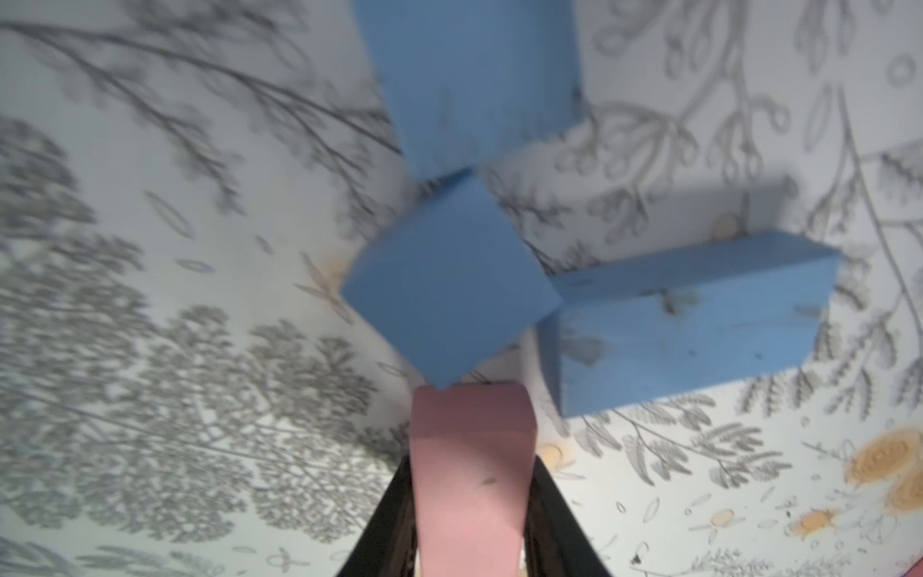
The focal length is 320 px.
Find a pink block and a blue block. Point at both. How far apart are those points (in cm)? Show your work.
Pink block: pixel (453, 499), depth ≈ 8.0 cm
Blue block: pixel (678, 321), depth ≈ 6.7 cm
Gap across the image ≈ 6.3 cm
Depth gap = 8.0 - 6.7 = 1.3 cm
Straight-line distance = √(gap across the image² + depth gap²) = √(6.3² + 1.3²) = 6.4 cm
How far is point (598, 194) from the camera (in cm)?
6.9
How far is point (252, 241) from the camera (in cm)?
6.5
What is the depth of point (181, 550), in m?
0.10
